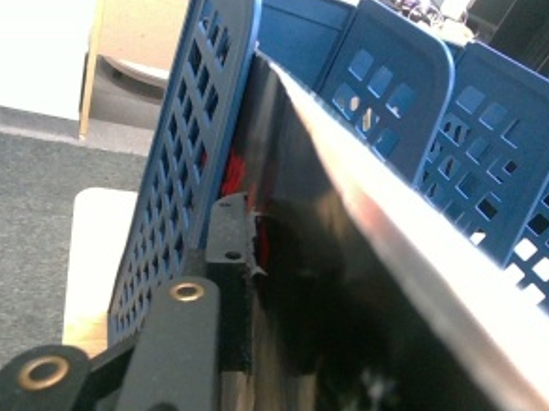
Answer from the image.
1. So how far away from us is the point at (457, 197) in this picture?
24.7 centimetres.
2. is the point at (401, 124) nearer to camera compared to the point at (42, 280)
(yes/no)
Yes.
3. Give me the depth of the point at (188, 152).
16.6 centimetres.
